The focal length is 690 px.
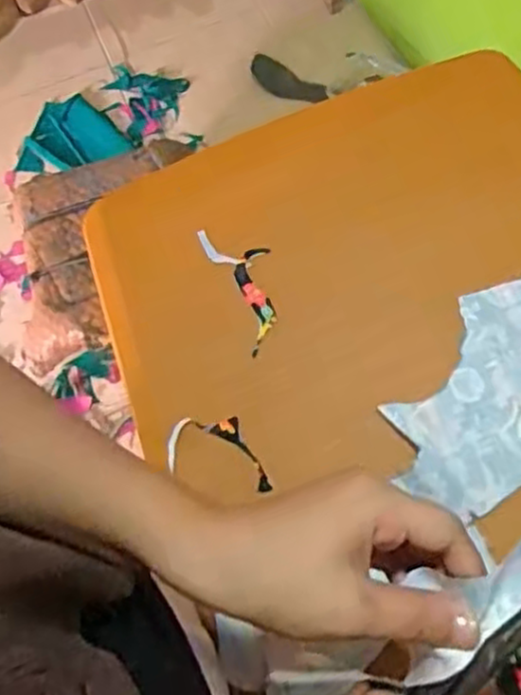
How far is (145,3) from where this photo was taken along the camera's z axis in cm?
158.6

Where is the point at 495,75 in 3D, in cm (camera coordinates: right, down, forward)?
(24.9, -28.5, 65.7)

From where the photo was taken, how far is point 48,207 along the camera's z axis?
1.164 meters

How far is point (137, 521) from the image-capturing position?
331 mm

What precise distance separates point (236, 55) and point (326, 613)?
1382mm

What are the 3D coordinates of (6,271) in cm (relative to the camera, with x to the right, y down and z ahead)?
(-49.1, -16.8, 139.8)

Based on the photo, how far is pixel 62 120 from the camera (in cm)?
148.0

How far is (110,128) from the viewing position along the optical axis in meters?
1.511

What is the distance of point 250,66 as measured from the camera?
1448 millimetres

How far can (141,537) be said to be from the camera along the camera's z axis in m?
0.329

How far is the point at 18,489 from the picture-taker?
343 millimetres

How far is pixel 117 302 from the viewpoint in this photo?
0.617 m

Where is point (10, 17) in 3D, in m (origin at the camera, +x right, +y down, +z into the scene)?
(-0.511, -0.674, 1.317)
